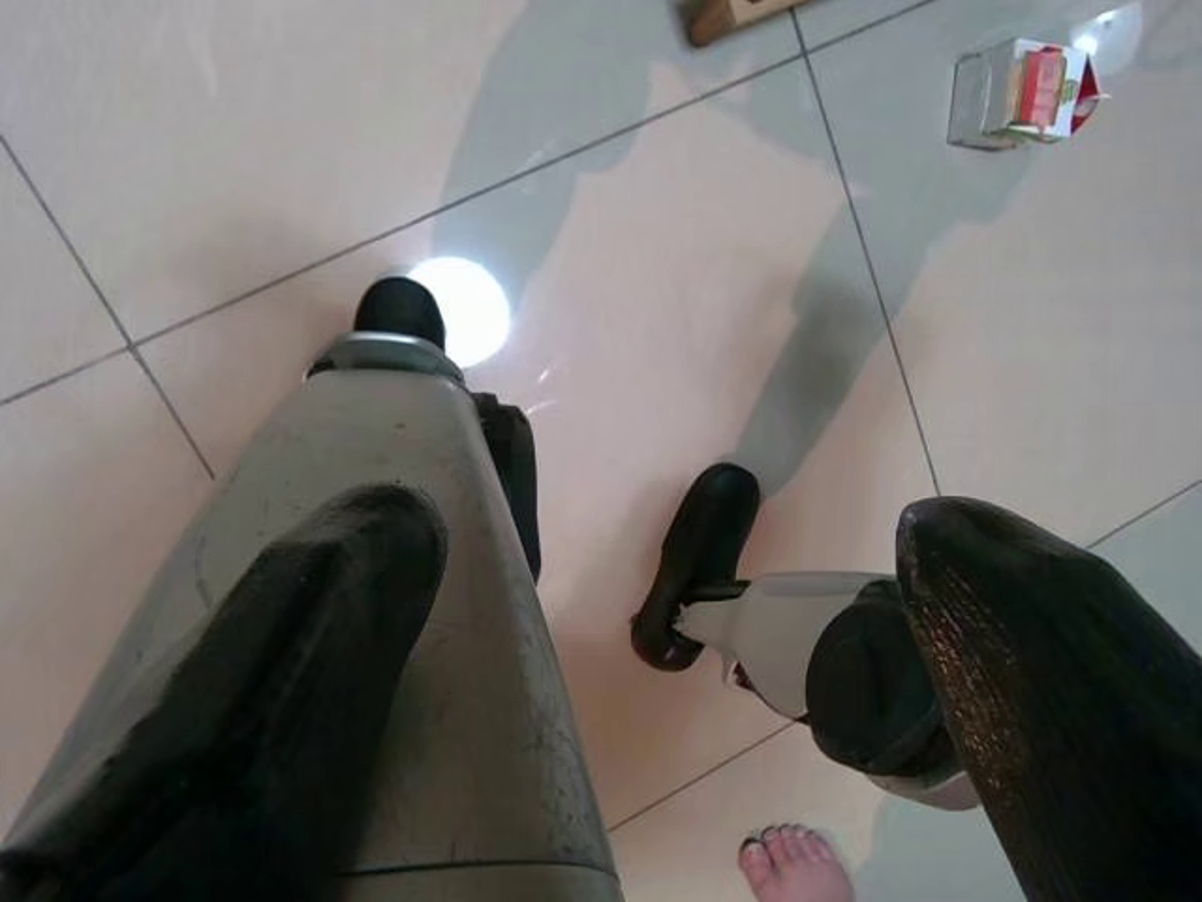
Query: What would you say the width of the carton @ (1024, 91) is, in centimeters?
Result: 8.1 centimeters
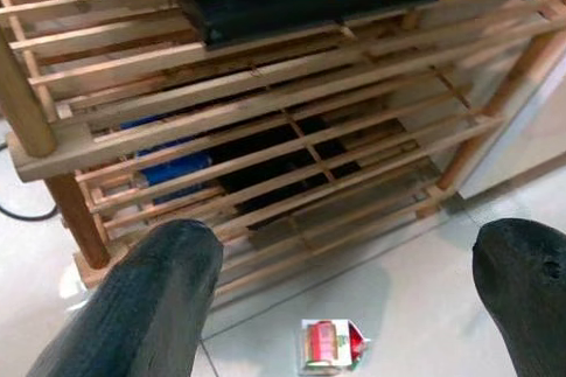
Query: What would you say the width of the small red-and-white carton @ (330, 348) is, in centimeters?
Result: 10.5 centimeters
